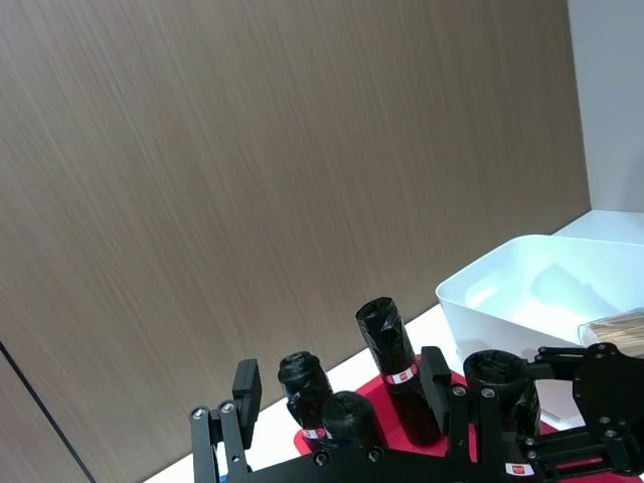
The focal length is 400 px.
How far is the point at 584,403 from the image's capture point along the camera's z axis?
0.233 m

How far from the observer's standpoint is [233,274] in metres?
0.528

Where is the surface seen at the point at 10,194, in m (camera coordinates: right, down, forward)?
(-0.330, -0.044, 0.414)

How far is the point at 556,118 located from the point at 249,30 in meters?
0.602

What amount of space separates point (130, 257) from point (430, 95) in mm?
494

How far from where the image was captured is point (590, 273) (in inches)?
19.81

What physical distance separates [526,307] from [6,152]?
0.673 metres

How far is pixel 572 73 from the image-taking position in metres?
0.759

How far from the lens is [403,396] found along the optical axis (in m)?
0.402

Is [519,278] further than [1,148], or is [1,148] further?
[519,278]

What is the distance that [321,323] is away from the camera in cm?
59.5

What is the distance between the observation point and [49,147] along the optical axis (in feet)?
1.391

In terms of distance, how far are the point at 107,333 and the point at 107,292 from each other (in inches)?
1.96

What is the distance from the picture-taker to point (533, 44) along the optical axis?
70.6 centimetres

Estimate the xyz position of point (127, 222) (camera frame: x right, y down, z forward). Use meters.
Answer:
(-0.231, -0.016, 0.465)

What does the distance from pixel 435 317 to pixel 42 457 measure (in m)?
0.561

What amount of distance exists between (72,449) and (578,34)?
1.032 meters

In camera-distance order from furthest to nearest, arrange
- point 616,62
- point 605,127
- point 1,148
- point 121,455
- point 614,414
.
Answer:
point 605,127 → point 616,62 → point 121,455 → point 1,148 → point 614,414

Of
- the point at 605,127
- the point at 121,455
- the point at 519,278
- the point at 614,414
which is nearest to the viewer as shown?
the point at 614,414

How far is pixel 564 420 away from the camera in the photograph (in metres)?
0.394

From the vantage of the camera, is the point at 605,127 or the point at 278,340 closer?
the point at 278,340

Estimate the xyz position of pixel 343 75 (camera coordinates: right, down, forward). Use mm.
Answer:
(28, -226, 559)

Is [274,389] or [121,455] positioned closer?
[121,455]
